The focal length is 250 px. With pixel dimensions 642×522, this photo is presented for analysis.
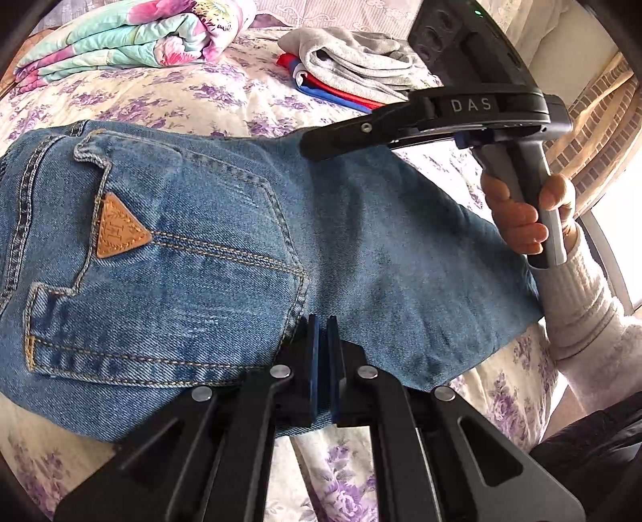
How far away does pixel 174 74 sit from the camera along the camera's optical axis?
7.38 inches

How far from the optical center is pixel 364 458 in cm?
9.4

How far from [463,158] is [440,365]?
1.666 feet

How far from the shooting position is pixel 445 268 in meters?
0.174

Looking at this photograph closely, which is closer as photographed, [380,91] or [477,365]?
[477,365]

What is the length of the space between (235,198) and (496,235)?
0.254 meters

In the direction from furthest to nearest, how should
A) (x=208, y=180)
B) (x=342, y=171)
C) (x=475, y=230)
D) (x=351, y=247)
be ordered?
(x=475, y=230), (x=342, y=171), (x=351, y=247), (x=208, y=180)

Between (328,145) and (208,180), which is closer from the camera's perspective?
(208,180)

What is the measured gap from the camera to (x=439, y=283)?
165 mm

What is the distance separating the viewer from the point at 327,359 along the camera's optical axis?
99mm

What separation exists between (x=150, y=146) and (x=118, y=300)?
2.66 inches

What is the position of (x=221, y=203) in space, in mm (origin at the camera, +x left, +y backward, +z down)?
(41, -97, -25)

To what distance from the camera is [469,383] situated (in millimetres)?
144

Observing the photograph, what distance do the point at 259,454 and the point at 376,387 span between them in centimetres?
4.1

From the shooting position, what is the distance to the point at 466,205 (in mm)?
290

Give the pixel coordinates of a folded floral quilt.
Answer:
[128,36]

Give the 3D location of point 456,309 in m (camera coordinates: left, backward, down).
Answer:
(-0.100, -0.158, 0.034)

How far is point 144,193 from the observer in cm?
7.3
